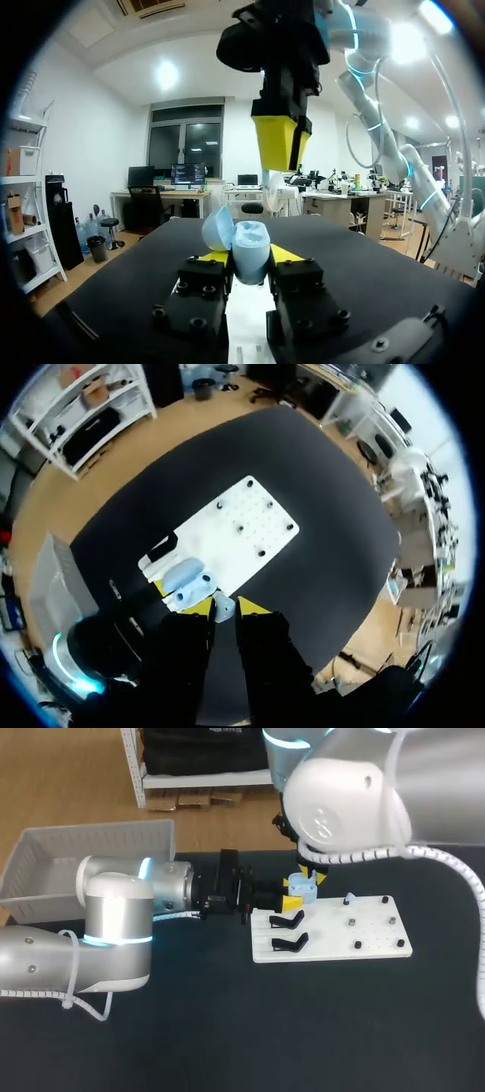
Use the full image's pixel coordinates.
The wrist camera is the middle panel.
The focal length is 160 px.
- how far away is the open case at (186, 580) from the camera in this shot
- 14.8 cm
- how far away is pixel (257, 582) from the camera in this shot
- 28.9 cm
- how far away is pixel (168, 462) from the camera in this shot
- 32.9 cm
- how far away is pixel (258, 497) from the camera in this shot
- 31.7 cm
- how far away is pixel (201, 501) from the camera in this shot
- 31.3 cm
